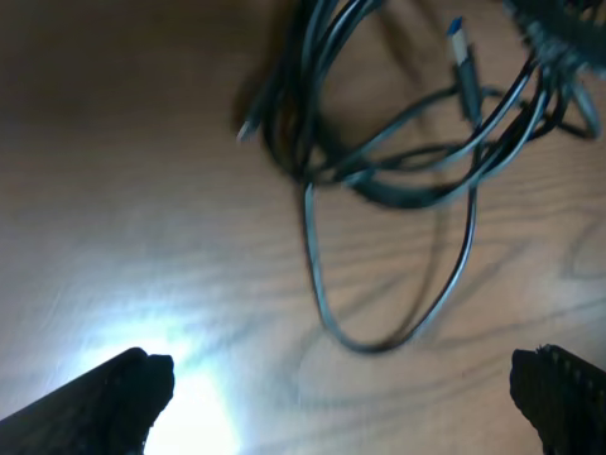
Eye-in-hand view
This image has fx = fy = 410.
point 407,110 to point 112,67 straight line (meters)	0.147
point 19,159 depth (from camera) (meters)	0.169
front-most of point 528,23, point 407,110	point 528,23
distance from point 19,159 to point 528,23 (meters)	0.195
